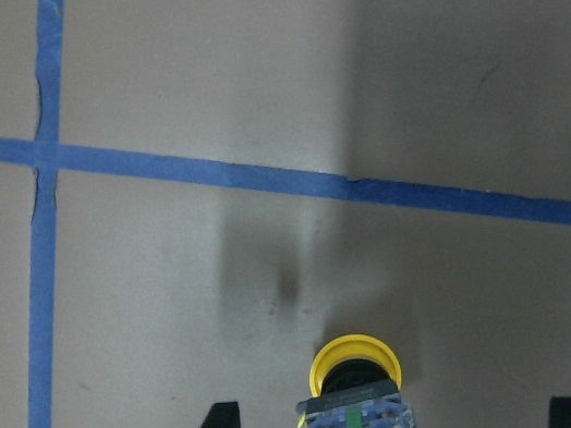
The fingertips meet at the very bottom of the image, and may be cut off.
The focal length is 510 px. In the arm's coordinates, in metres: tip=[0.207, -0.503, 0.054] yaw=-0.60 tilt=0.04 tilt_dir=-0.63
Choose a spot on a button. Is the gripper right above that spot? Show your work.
Button: pixel (354, 402)
Going straight down, the gripper lands at: (390, 409)
Offset right in the picture ≈ -0.012 m
Offset up in the picture ≈ -0.001 m
Picture right, in the arm's axes = (cos(yaw), sin(yaw)) = (cos(-0.60), sin(-0.60)) = (0.825, -0.565)
Picture up, in the arm's axes = (-sin(yaw), cos(yaw)) = (0.565, 0.825)
Move = offset right × picture right + offset up × picture up = -0.012 × (0.825, -0.565) + (-0.001) × (0.565, 0.825) = (-0.010, 0.006) m
New position = tip + move = (0.207, -0.503) + (-0.010, 0.006) = (0.197, -0.497) m
Length of the move = √((-0.010)² + 0.006²) = 0.012 m
Lined up (within 0.02 m)? 0.012 < 0.02, so yes
